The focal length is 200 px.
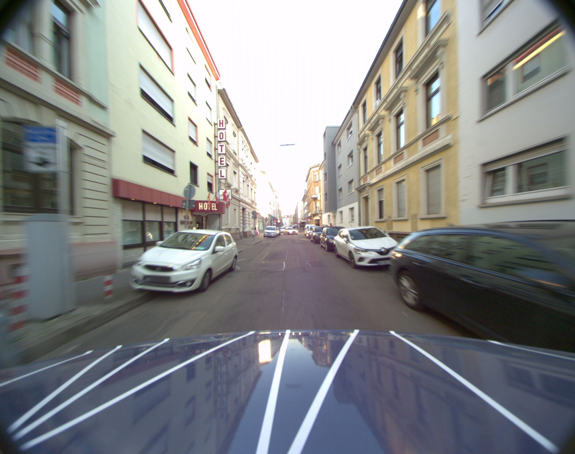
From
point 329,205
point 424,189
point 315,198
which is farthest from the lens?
point 315,198

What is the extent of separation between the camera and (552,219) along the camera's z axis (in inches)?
182

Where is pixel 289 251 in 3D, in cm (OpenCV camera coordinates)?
(6, 150, 1366)

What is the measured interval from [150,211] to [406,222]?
39.6 feet

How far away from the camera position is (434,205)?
8621mm

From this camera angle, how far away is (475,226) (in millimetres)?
6590

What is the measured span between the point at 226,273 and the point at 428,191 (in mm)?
9093

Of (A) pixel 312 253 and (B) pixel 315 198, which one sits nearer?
(A) pixel 312 253

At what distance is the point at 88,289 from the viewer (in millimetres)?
5253

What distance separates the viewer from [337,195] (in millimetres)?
25200

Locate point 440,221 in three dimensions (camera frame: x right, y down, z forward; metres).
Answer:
(5.98, -0.32, 7.92)

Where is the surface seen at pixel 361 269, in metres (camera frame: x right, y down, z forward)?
(2.43, 1.34, 6.72)

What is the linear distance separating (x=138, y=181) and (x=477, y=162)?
1204cm

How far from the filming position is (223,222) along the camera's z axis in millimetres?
17760

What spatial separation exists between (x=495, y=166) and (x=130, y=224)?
12.3 m

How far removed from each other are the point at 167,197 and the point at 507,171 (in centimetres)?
1232

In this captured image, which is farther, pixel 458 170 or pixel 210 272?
pixel 458 170

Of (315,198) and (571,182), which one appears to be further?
(315,198)

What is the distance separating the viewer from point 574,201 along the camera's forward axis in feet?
14.0

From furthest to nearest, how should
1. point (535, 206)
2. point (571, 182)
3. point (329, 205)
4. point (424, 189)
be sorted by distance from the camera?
point (329, 205), point (424, 189), point (535, 206), point (571, 182)

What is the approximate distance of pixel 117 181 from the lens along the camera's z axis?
22.8ft

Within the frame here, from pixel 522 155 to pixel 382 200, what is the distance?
8.34m

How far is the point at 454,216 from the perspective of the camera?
738 centimetres
